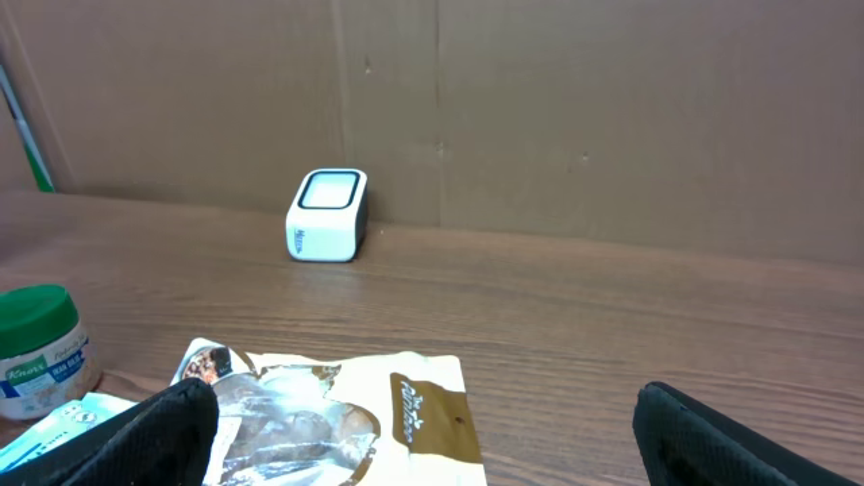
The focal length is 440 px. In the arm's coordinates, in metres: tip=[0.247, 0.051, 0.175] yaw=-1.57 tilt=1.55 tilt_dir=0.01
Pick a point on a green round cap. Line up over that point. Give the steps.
Green round cap: at (37, 308)
Where the gripper would land: below the image
Error right in the image ~ -0.293 m
Error up in the image ~ 0.194 m
Image right, in the arm's axes = (cos(yaw), sin(yaw)) = (cos(-1.57), sin(-1.57)) = (0.001, -1.000)
Image up, in the arm's axes = (-sin(yaw), cos(yaw)) = (1.000, 0.001)
Move = error right * image right + error up * image up = -0.293 * (0.001, -1.000) + 0.194 * (1.000, 0.001) = (0.194, 0.293) m
Target = tip + move = (0.247, 0.051) + (0.194, 0.293) = (0.441, 0.344) m
Length of the move = sqrt(0.194**2 + 0.293**2) = 0.351 m
Already lined up (within 0.02 m)? 0.351 >= 0.02, so no
